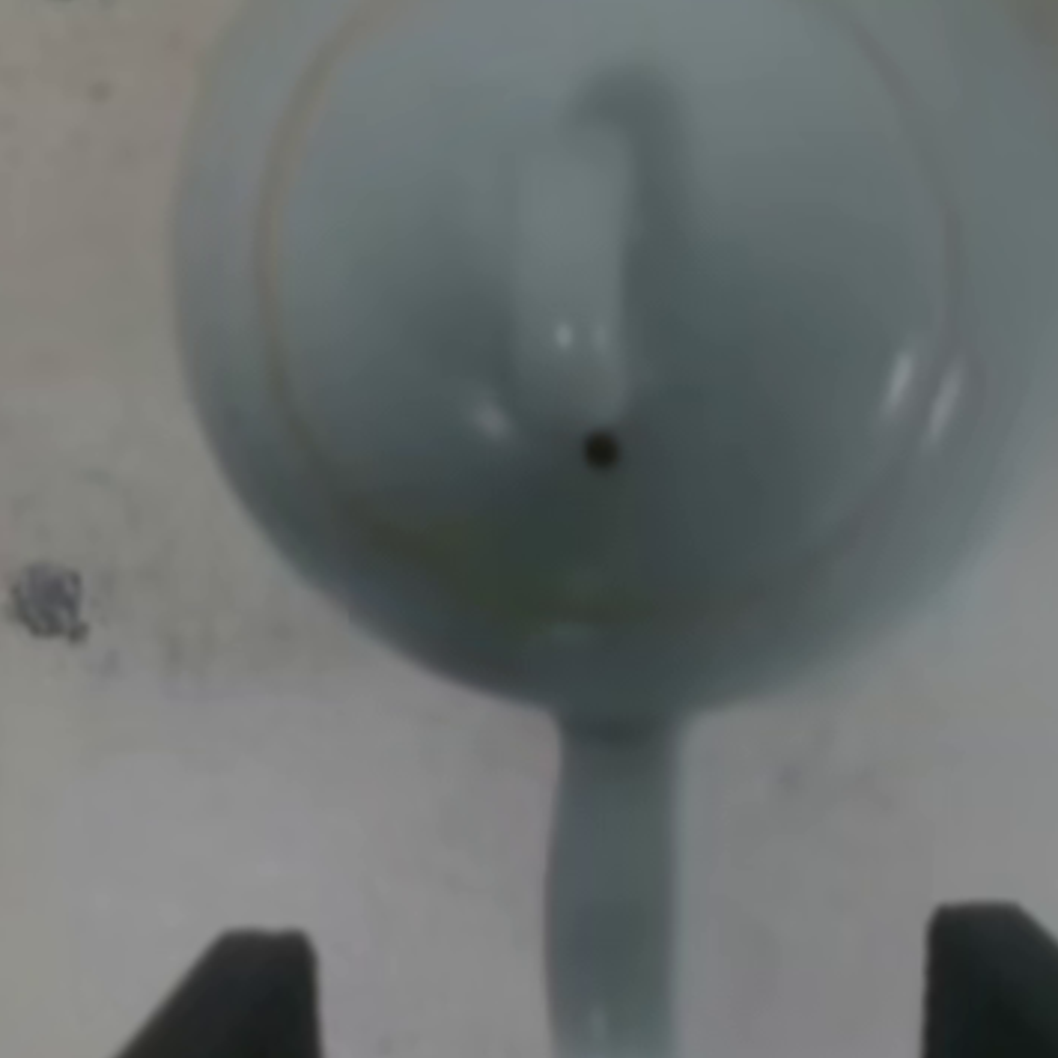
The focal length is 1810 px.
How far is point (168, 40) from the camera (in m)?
0.192
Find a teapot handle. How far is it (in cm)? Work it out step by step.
Pixel: (615, 824)
Endpoints: (546, 917), (671, 918)
Size in the image = sqrt((671 - 546)^2 + (918 - 917)^2) = 125 px
Real size ≈ 1.4 cm
Distance from the camera = focal length * real size / size in the image = 1810 * 1.4 / 125 = 20.3 cm
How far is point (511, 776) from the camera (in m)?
0.203
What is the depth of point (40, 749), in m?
0.209
